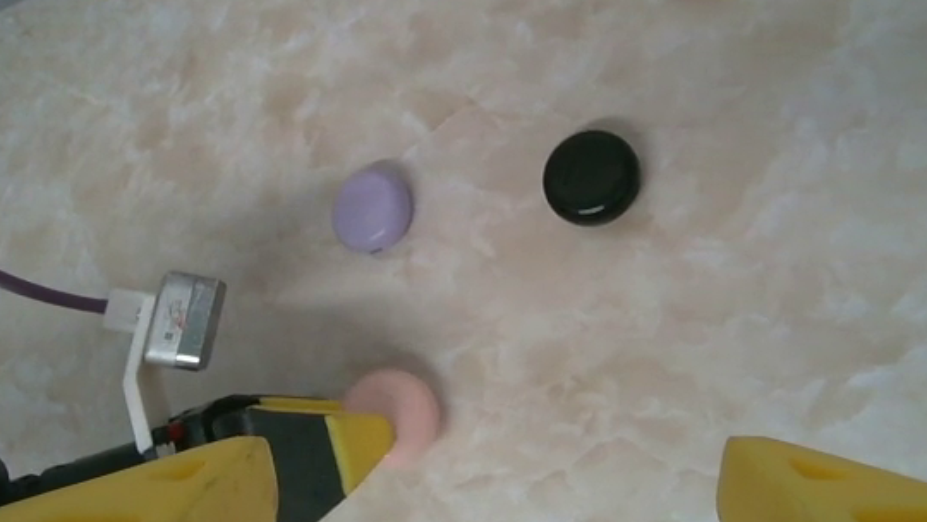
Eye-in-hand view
With the black case near (594, 176) as reference, answer right or left: where is the purple case near (375, 210) in the image?
Left
Quick one: the purple case near (375, 210) wider than 9.3 cm?
No
At a 7 cm opening, is the black case near (594, 176) too wide for the gripper fingers?
No
